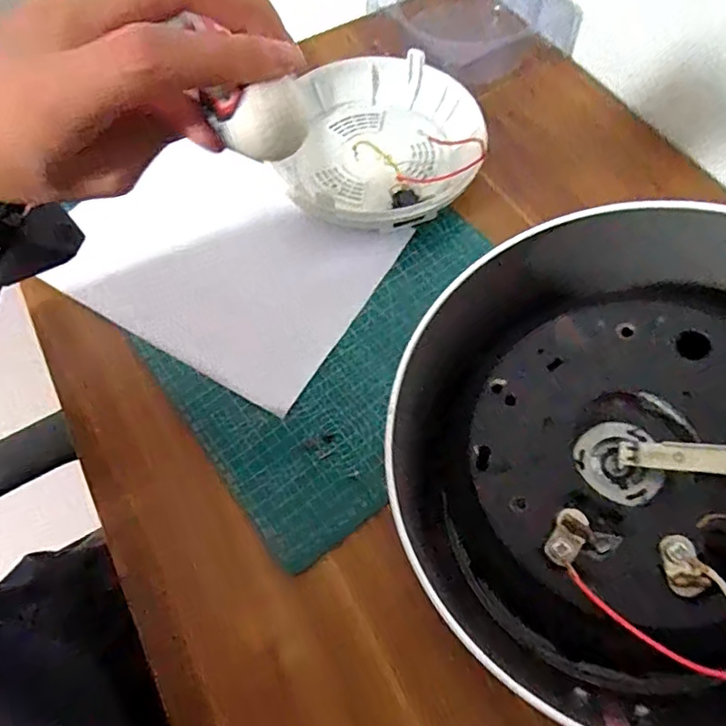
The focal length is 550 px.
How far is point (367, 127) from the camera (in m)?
0.502
